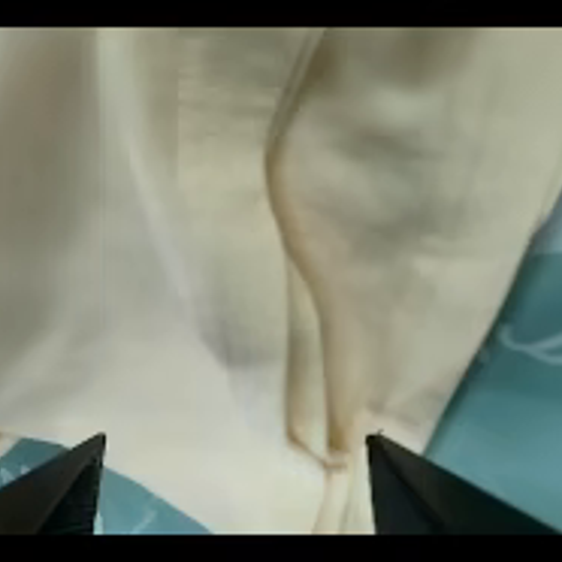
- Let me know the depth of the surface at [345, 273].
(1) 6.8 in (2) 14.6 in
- 1
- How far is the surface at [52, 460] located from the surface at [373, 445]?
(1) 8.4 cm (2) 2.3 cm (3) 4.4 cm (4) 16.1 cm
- 1
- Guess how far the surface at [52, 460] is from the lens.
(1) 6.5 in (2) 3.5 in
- 1
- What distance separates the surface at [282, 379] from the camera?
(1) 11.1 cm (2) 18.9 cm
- 2
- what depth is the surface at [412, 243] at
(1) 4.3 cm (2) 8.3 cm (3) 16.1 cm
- 3
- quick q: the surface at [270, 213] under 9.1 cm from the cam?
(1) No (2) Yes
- 1
